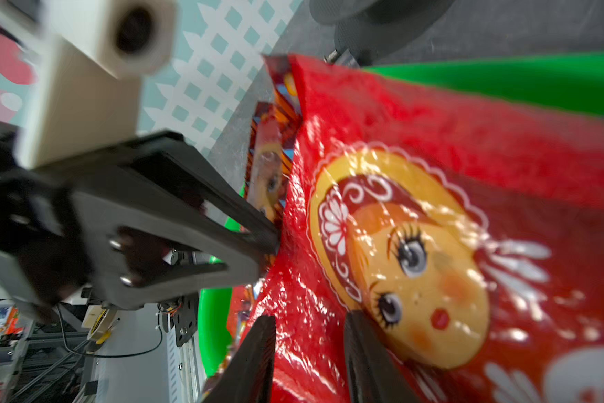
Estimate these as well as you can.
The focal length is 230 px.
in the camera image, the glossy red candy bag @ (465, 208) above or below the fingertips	above
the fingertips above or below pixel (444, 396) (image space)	above
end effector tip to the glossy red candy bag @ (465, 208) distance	7.2cm
